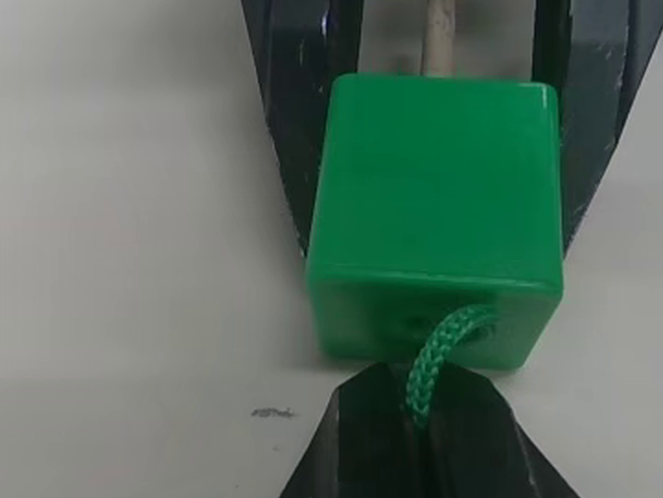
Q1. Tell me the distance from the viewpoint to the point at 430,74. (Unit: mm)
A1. 120 millimeters

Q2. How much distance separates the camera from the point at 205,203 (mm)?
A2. 118 millimeters

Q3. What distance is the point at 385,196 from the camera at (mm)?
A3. 87 millimeters

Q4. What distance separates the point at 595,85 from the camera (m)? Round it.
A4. 0.09 meters

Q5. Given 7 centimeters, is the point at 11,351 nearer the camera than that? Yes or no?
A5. no

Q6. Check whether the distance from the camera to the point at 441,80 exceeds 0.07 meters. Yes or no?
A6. yes

